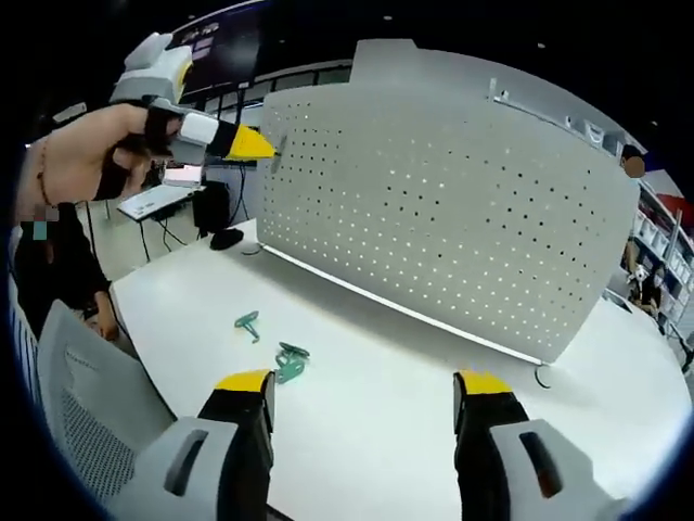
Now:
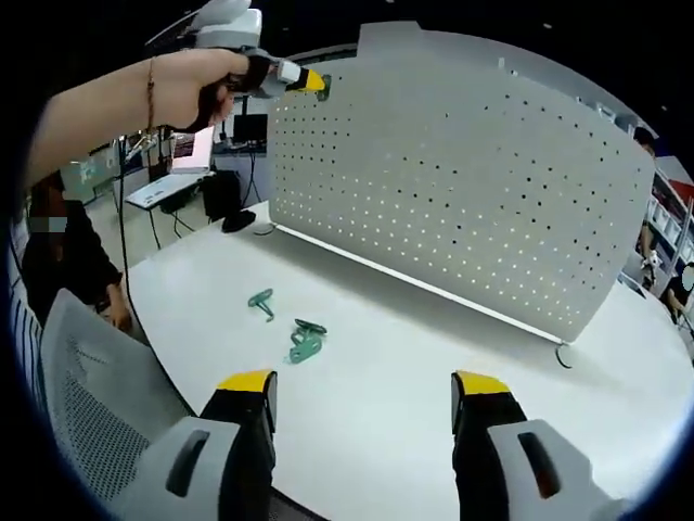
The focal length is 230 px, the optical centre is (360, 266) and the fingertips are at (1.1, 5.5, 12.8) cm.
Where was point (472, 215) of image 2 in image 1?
[452, 244]
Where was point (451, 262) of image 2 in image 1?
[431, 288]
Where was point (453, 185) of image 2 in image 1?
[434, 214]
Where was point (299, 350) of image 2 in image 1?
[283, 371]
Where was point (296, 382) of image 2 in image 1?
[282, 402]
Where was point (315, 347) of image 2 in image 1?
[298, 369]
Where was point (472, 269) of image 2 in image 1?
[451, 296]
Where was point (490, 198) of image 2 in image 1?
[470, 229]
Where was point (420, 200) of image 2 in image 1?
[401, 228]
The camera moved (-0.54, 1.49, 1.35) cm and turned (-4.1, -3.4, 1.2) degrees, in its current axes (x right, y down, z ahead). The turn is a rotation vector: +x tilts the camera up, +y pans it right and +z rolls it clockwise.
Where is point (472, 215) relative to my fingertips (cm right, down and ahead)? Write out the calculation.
In image 1: (452, 244)
Lens distortion: small
Corrected for the turn = (452, 244) rotated by (4.1, 3.4, -1.2) degrees = (469, 224)
Disparity in y = 224 − 215 = 9 px, too small to triangulate
Depth by eye ≈ 29.5 cm
Right of the camera ≈ 15.9 cm
Down from the camera ≈ -7.3 cm
From the fingertips = (right, down, depth) − fingertips = (15.9, -7.3, 29.5) − (1.1, 5.5, 12.8) = (14.8, -12.8, 16.7) cm
If I closed now, would that point be between the fingertips? no
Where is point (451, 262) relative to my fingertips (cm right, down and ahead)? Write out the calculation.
In image 1: (431, 288)
Lens distortion: small
Corrected for the turn = (431, 288) rotated by (4.1, 3.4, -1.2) degrees = (446, 270)
Disparity in y = 270 − 262 = 8 px, too small to triangulate
Depth by eye ≈ 34.6 cm
Right of the camera ≈ 14.5 cm
Down from the camera ≈ -0.7 cm
From the fingertips = (right, down, depth) − fingertips = (14.5, -0.7, 34.6) − (1.1, 5.5, 12.8) = (13.4, -6.2, 21.8) cm
If I closed now, would that point be between the fingertips? no
